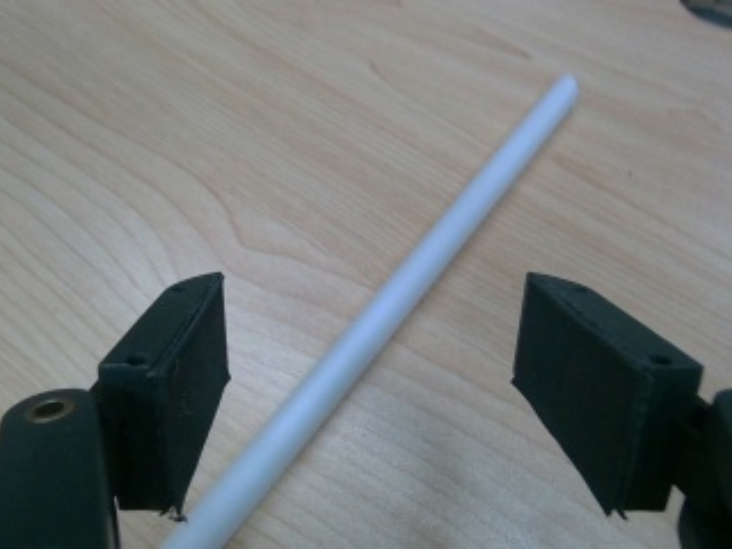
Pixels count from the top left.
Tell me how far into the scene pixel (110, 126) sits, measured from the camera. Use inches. 7.8 inches
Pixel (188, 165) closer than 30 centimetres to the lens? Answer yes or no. yes
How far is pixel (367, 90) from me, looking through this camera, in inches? 8.6 inches
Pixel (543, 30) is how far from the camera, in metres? 0.246 metres
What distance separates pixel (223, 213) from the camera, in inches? 7.1 inches
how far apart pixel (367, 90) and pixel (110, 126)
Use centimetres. 10.9 centimetres
